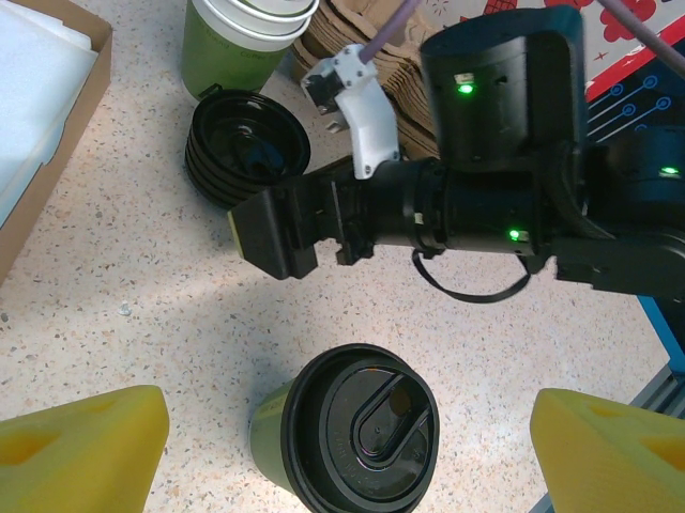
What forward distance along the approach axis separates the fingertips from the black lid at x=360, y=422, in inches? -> 2.9in
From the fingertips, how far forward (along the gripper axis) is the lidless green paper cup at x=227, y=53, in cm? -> 26.0cm
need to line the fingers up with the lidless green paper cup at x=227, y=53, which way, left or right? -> left
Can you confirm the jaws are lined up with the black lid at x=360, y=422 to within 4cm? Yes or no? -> no
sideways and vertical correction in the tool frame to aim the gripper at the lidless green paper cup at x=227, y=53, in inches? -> left by 3.5in, then up by 2.6in
